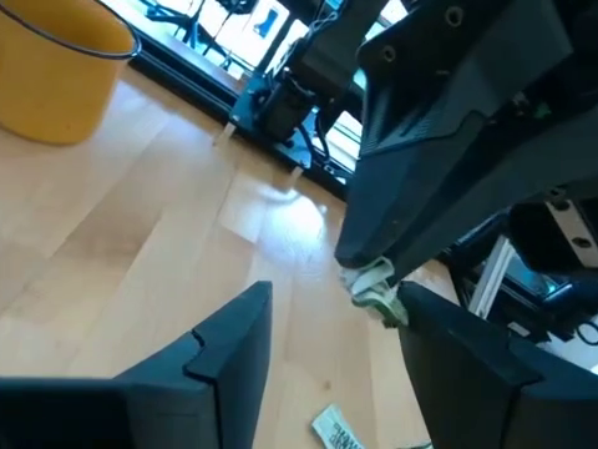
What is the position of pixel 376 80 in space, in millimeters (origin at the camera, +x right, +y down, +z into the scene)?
(27, -50, 140)

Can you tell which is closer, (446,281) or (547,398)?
(547,398)

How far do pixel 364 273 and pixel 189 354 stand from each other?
54mm

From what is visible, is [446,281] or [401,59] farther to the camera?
[446,281]

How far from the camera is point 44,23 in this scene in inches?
12.82

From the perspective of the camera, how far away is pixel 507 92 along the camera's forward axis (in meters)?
0.11

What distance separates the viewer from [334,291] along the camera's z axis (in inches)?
17.07

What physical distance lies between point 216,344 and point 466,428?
0.151ft

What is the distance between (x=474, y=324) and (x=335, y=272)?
1.258ft

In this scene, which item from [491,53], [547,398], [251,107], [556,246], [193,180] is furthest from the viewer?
[251,107]

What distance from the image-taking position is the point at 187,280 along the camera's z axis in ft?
1.06

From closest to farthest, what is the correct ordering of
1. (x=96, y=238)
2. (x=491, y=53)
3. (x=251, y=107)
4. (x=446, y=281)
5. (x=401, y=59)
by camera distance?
(x=491, y=53) → (x=401, y=59) → (x=96, y=238) → (x=251, y=107) → (x=446, y=281)

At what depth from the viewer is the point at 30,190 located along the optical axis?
0.956 feet

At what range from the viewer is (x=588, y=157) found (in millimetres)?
115

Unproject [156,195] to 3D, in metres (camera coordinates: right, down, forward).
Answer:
(-0.132, -0.027, 0.369)

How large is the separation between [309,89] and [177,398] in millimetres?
495

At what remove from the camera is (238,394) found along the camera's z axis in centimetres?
7.0

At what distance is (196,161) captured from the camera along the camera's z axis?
445 millimetres

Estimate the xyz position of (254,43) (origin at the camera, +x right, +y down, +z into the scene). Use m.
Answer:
(-0.323, -1.311, 2.915)

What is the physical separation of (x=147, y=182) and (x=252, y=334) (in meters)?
0.33

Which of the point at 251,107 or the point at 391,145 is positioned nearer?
the point at 391,145

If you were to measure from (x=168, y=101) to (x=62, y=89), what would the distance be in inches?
8.08

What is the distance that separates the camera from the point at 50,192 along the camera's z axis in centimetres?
30.1
